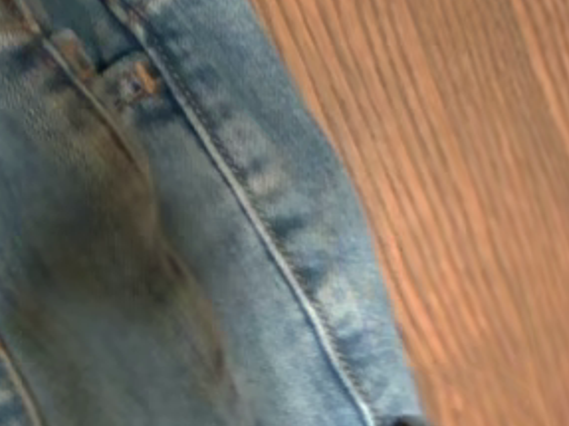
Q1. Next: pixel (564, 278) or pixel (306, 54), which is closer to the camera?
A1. pixel (306, 54)

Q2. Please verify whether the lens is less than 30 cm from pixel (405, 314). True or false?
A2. true

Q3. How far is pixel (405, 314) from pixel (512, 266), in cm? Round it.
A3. 4 cm

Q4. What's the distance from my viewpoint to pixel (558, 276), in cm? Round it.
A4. 22 cm

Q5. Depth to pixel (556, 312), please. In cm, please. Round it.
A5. 23 cm

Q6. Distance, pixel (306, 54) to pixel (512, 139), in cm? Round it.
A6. 7 cm

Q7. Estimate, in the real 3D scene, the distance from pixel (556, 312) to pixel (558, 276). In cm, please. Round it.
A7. 1 cm

